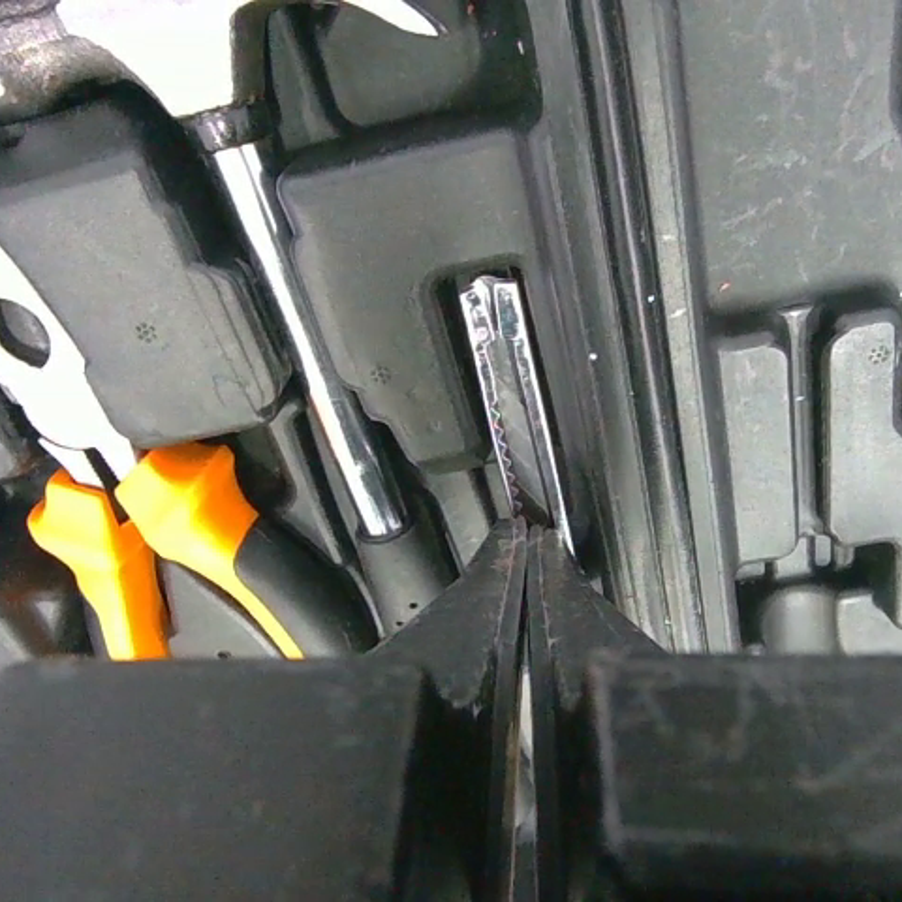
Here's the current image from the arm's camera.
Turning the camera which way, left or right, would fail to move the tool case at (808, 248) toward the centre of the frame?
Left.
Facing the same way as the lens, would the orange-handled pliers at (190, 515) be off to your right or left?
Left.
When the gripper slides sideways to push the orange-handled pliers at (190, 515), which side of the gripper trails, right or left, from the camera's view?
Right.
